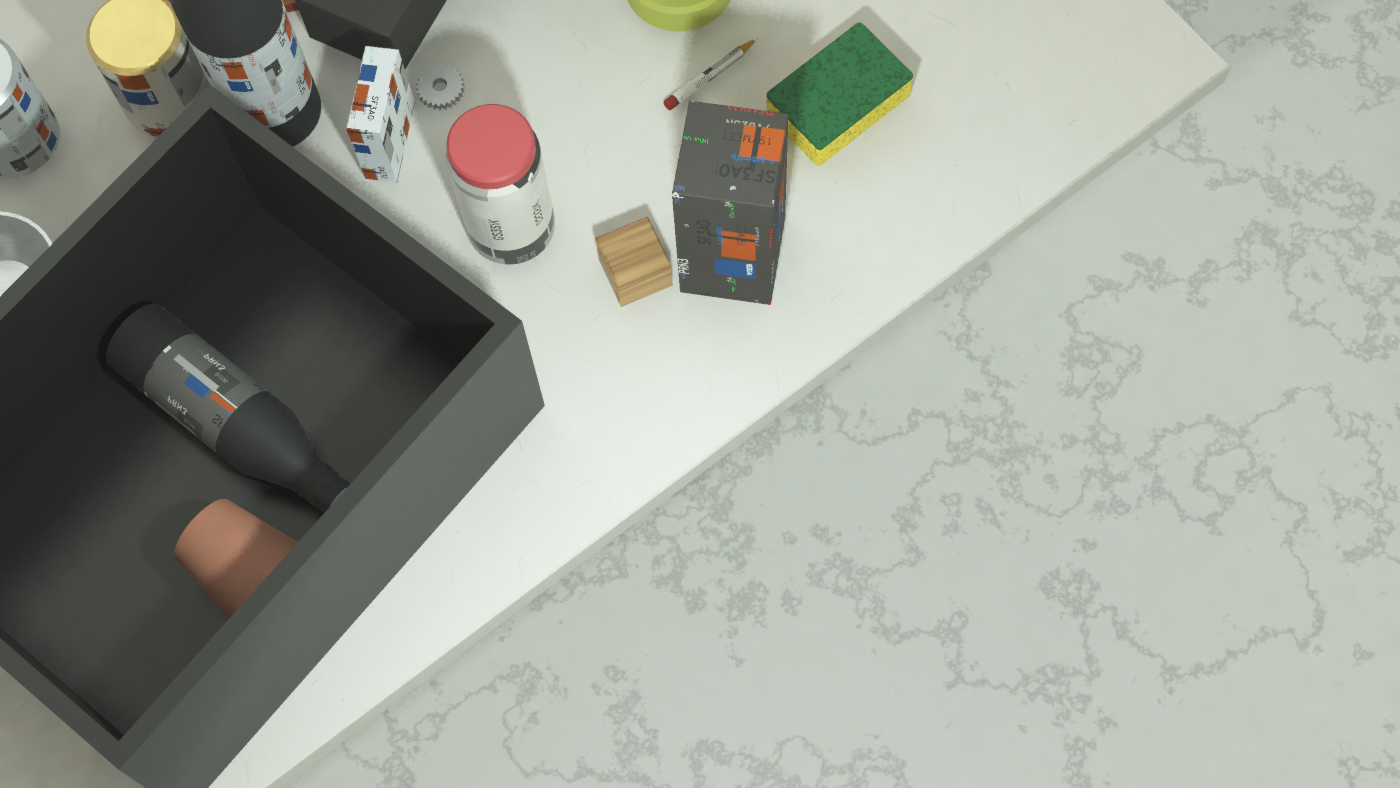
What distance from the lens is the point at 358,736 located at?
2.23m

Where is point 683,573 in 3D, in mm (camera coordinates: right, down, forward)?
(-18, 194, 2282)

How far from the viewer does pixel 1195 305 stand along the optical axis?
7.801 feet

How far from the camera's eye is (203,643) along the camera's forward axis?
5.130ft

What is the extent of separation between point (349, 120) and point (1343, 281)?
125.6 cm

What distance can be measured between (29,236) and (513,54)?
0.41 metres

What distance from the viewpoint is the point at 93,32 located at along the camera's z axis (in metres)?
1.63

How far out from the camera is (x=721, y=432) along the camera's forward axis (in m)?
1.61

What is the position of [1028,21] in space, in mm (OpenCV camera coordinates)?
(269, -306, 1735)

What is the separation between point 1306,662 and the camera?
223.1 cm

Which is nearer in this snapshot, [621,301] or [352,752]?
[621,301]

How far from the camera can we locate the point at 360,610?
1.56 m

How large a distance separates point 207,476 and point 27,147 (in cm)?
30.8

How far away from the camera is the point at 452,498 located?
5.185 ft

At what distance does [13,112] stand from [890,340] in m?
1.06

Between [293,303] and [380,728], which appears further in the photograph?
[380,728]

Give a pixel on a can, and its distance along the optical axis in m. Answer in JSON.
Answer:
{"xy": [145, 61], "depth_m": 1.616}

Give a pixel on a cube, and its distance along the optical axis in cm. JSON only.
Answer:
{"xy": [634, 261], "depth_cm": 161.9}

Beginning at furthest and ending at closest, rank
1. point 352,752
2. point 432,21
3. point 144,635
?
1. point 352,752
2. point 432,21
3. point 144,635
